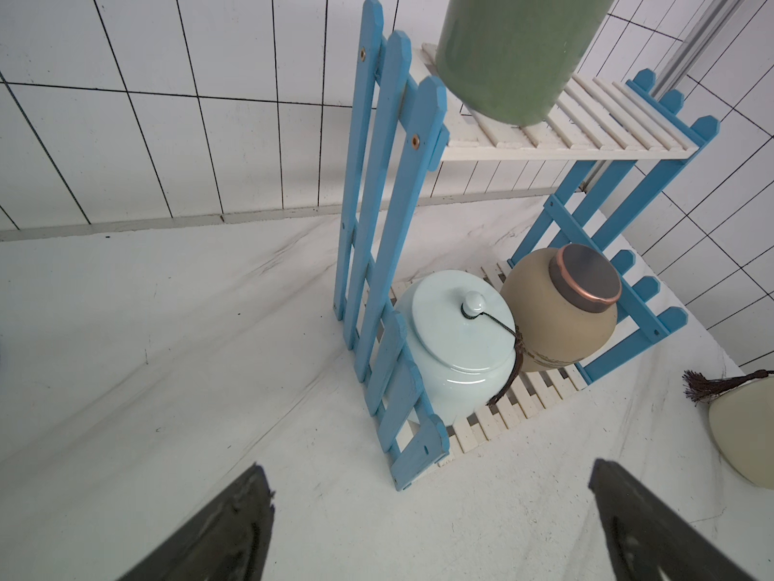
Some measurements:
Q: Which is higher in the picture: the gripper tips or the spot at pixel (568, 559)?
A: the gripper tips
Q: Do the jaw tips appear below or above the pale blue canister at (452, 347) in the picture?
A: below
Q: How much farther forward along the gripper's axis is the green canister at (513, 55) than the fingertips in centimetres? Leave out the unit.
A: 13.1
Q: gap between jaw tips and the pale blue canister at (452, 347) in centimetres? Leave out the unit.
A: 16.5
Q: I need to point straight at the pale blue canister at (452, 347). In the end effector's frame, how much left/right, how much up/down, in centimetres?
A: right 2.3, then down 6.6
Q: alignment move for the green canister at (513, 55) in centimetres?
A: right 4.4, then up 11.3
